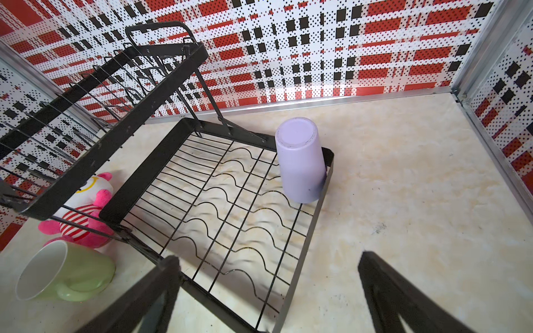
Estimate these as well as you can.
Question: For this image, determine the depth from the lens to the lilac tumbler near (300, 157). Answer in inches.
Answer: 10.5 inches

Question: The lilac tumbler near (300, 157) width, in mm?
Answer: 68 millimeters

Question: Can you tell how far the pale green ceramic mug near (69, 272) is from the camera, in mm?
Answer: 304 millimeters

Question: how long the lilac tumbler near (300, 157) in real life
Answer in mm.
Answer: 148 millimeters

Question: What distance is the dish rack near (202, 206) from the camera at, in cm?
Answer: 40.5 centimeters

